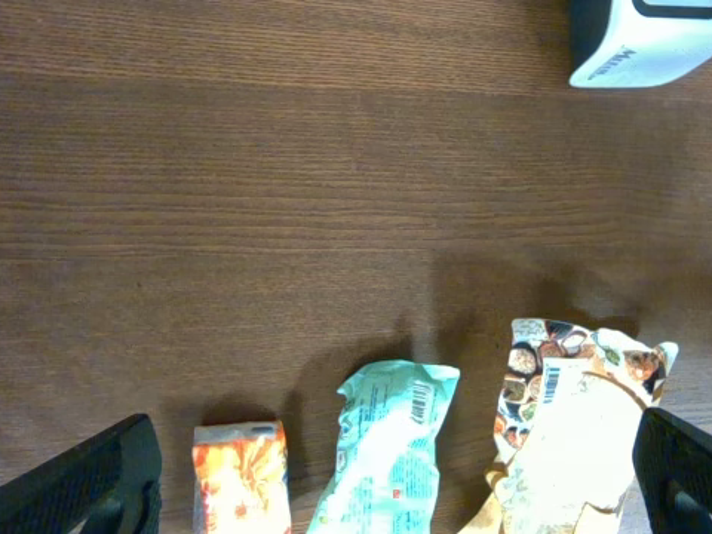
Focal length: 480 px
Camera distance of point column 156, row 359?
Estimated at 30.0 cm.
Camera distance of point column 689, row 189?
Estimated at 34.6 cm.
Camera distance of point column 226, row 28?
Estimated at 29.6 cm.
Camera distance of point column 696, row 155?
Estimated at 34.5 cm.
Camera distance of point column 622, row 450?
Estimated at 31.5 cm.
